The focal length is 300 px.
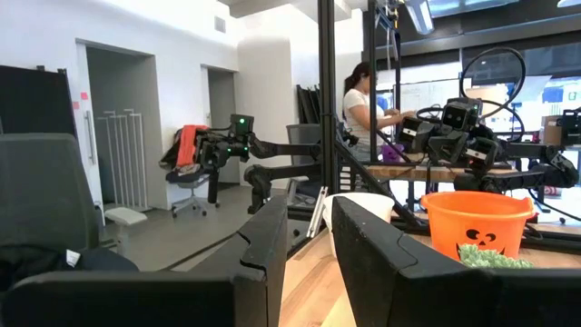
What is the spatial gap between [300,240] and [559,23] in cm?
510.9

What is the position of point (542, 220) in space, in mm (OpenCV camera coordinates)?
(649, 149, 750)

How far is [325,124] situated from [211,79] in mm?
5057

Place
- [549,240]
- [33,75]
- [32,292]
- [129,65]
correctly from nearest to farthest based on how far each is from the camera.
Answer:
[32,292] → [549,240] → [33,75] → [129,65]

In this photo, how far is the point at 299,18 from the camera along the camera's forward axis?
16.526 ft

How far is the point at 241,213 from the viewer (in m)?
4.225

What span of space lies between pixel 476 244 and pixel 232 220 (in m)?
3.671

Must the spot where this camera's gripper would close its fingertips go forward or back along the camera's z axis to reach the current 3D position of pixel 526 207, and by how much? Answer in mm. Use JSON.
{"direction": "forward", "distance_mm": 379}

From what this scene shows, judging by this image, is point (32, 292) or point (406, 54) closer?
point (32, 292)

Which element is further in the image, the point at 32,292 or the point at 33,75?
the point at 33,75

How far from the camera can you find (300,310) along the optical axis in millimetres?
439

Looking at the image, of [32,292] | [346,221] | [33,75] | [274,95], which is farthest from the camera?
[274,95]

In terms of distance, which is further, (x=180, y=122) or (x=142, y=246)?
(x=180, y=122)

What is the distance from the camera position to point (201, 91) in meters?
4.808

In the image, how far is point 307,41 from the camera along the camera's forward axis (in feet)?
17.274

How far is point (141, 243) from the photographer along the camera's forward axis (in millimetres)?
3221

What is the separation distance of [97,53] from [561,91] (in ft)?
20.428

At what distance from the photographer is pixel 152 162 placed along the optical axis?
4.556m

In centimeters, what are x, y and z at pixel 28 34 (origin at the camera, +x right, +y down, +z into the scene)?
(-265.9, -129.5, 299.6)

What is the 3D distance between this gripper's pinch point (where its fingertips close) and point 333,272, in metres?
0.479

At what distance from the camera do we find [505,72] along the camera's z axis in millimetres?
3672

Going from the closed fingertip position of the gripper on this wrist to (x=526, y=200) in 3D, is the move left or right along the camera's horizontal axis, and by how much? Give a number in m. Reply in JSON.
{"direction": "right", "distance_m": 0.392}

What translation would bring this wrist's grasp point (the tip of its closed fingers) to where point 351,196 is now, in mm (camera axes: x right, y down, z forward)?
(135, 62, 578)

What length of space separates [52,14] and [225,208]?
121.16 inches

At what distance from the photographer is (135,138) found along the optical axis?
14.848 ft

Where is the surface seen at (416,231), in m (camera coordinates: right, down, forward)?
(0.313, 0.170, 0.725)

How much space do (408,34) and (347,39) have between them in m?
1.094
